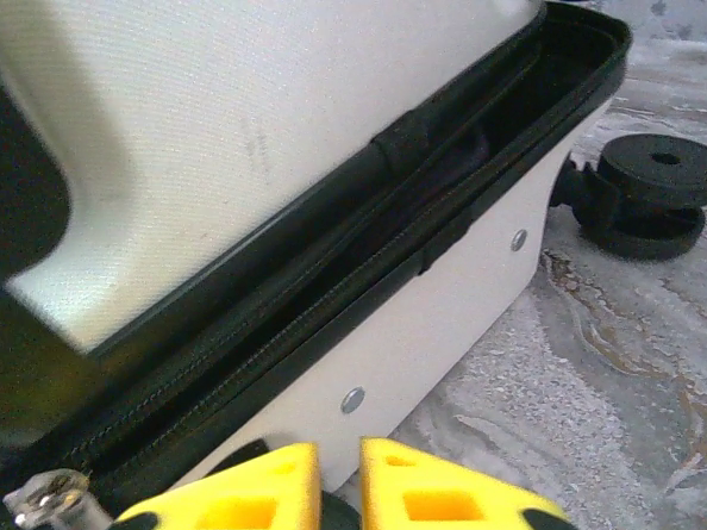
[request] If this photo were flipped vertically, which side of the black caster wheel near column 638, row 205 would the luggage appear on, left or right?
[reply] left
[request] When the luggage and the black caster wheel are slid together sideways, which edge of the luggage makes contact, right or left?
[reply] right
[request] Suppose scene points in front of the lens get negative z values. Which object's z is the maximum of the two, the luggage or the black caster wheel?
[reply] the luggage
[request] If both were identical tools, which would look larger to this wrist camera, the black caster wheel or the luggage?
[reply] the luggage
